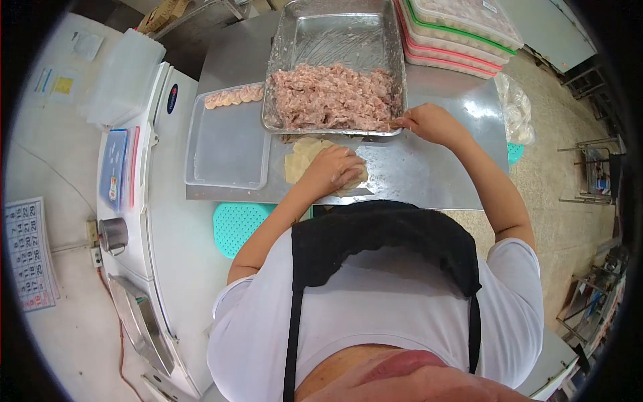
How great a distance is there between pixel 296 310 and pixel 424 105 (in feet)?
1.238

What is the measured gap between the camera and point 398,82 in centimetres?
39.0

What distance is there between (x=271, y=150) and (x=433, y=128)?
0.401 metres

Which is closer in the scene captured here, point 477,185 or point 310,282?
point 310,282

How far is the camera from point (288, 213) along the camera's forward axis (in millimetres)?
371

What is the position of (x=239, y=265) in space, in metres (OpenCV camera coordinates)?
(-0.153, 0.117, 0.354)

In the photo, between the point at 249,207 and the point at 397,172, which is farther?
the point at 249,207

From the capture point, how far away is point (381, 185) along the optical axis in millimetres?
479

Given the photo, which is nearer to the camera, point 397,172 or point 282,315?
point 282,315

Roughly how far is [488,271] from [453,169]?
35.8 centimetres

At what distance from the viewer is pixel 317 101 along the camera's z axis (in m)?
0.415

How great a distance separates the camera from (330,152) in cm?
40.0

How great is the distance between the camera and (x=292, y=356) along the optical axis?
0.480ft

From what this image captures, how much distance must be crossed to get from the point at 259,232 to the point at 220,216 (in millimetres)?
573

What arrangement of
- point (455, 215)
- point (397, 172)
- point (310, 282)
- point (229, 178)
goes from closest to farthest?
point (310, 282) → point (397, 172) → point (229, 178) → point (455, 215)

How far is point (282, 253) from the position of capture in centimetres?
25.2

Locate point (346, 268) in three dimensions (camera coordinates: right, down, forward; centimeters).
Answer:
(2.8, 7.0, 21.2)

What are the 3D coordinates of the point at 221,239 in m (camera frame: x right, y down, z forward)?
(-0.455, 0.167, 0.860)

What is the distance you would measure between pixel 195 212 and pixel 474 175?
1044 mm

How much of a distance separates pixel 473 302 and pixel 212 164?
68.7cm

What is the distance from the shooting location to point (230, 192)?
0.561 meters

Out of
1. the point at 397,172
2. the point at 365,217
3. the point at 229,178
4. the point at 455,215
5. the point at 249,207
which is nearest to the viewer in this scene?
the point at 365,217

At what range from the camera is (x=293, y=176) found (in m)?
0.512
